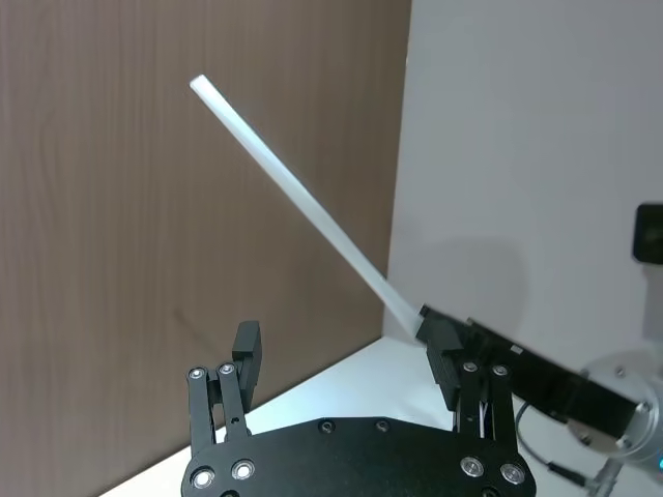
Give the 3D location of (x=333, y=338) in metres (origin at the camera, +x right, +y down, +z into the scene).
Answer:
(0.005, 0.163, 0.762)

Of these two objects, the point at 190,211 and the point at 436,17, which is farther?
the point at 436,17

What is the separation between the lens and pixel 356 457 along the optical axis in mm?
129

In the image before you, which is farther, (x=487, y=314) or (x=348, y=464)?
(x=487, y=314)

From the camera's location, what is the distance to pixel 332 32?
0.610m

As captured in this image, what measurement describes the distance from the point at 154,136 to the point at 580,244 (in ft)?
2.169

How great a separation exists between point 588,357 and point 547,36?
0.538 meters

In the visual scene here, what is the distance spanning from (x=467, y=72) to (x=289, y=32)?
1.198ft

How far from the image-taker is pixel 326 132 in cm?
64.0

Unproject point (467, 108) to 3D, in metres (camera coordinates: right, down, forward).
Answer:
(0.253, -0.263, 0.749)

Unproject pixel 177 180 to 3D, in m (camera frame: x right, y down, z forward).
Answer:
(-0.167, -0.076, 0.444)

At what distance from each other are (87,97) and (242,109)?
0.181 m

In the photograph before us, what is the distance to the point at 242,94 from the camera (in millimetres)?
495

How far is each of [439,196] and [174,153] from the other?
531 mm

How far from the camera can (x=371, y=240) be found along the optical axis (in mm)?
813

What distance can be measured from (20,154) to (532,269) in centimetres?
73.9

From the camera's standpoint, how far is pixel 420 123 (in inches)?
31.75

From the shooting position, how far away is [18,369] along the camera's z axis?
0.349 metres

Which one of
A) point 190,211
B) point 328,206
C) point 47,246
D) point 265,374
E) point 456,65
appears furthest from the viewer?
point 456,65

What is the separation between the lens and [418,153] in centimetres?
81.8

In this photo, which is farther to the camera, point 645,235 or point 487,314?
point 487,314

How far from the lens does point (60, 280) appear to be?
364 mm

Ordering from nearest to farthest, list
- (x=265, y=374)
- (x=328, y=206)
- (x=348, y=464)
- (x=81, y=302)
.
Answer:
(x=348, y=464) < (x=81, y=302) < (x=265, y=374) < (x=328, y=206)
